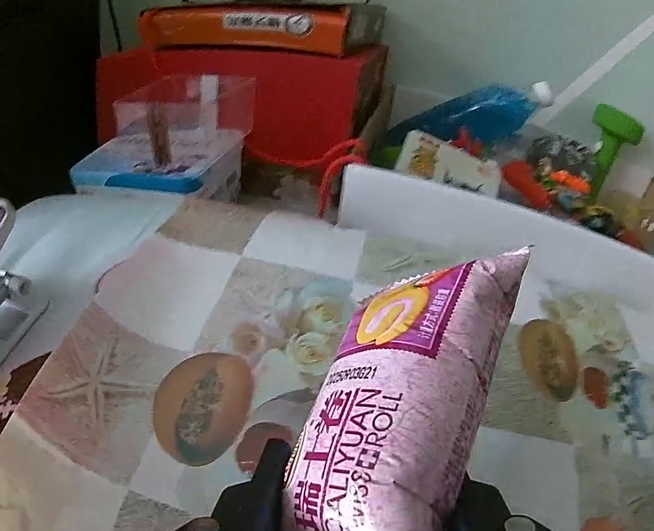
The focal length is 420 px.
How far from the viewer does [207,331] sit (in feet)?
0.63

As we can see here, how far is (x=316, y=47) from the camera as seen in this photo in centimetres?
35.8

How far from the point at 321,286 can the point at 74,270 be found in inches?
6.11

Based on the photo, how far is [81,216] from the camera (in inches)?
10.85

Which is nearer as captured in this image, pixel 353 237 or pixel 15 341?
pixel 15 341

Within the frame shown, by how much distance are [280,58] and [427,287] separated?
0.34 metres

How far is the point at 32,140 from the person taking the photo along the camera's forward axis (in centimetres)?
34.1

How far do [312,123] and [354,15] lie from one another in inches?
4.69

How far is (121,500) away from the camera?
0.12 metres

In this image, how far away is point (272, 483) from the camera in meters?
0.09

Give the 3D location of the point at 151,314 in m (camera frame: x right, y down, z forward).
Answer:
(-0.087, 0.021, 0.193)

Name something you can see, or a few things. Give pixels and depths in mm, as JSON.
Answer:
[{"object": "pink Swiss-roll packet", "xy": [404, 419], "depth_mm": 82}, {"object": "patterned tablecloth", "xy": [141, 352], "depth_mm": 175}]

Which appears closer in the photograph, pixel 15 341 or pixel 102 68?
pixel 15 341

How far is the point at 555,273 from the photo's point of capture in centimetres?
27.4

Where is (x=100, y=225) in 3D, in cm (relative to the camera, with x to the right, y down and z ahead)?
(-16.0, -3.5, 26.6)

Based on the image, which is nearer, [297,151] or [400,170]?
[400,170]

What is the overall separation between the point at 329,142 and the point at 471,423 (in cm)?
34.0

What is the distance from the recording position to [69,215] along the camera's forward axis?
0.911 feet
